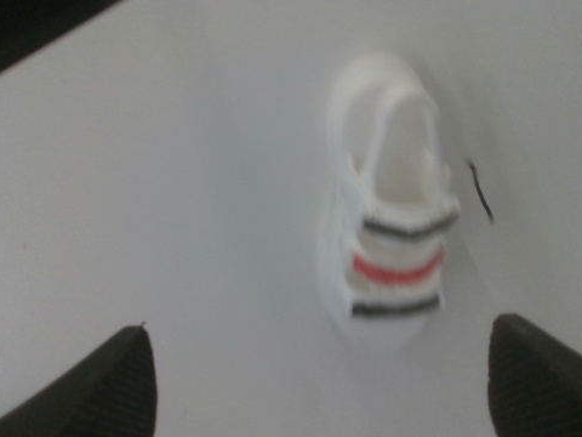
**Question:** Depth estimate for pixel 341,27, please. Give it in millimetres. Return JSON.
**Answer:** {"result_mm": 243}

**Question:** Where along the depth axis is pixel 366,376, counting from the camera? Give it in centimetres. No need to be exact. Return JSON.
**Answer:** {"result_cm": 28}

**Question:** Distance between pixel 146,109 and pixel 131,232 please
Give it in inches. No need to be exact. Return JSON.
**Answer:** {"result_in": 2}

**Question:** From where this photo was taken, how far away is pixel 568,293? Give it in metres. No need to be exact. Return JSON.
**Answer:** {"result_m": 0.29}

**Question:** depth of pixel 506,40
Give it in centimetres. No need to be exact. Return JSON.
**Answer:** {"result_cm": 26}

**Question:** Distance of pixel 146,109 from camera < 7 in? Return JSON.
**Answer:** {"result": false}

